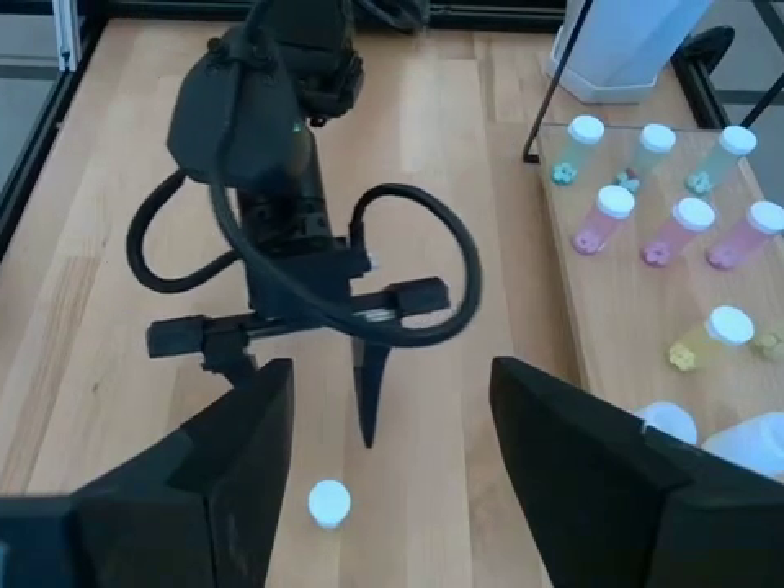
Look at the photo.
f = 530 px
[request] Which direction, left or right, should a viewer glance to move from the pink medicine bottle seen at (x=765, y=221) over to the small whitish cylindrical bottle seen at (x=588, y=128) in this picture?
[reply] Left.
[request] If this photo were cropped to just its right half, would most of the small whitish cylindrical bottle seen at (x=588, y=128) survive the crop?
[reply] Yes.
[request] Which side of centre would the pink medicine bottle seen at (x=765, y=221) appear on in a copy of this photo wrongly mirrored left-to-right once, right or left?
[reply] Left.
